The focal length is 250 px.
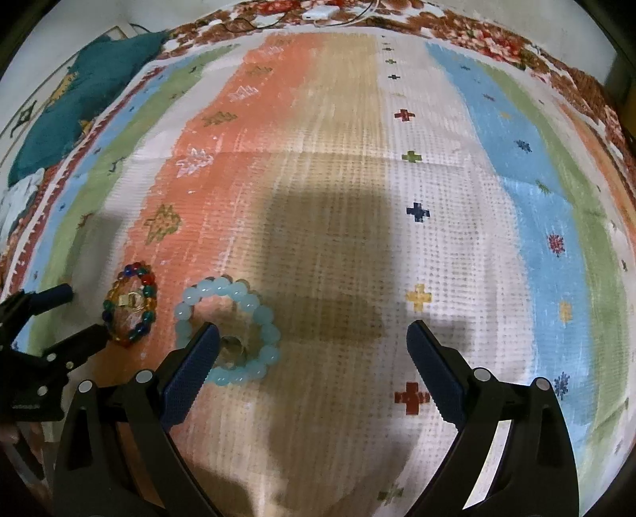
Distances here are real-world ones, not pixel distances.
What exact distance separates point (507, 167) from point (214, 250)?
261 millimetres

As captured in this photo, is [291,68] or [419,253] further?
[291,68]

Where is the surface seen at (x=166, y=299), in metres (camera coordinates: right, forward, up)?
(-0.102, 0.142, -0.026)

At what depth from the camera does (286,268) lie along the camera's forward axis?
0.145 metres

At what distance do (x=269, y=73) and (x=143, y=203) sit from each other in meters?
0.240

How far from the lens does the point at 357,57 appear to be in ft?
0.880

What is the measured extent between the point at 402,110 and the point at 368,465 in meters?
0.289

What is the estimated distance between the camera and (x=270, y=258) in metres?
0.149

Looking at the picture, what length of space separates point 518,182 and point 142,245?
33.1 cm

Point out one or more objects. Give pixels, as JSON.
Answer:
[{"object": "pale blue bead bracelet", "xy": [228, 330]}]

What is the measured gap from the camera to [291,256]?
0.486 feet

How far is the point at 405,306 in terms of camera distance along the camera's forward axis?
130 mm

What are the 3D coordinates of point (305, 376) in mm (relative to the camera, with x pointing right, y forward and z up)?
(-6, 120, -61)

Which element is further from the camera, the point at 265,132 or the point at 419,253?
the point at 265,132

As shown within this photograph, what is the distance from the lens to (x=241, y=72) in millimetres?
272

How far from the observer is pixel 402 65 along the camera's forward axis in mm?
254

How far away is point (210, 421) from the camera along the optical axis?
0.110m

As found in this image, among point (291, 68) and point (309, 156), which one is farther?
point (291, 68)
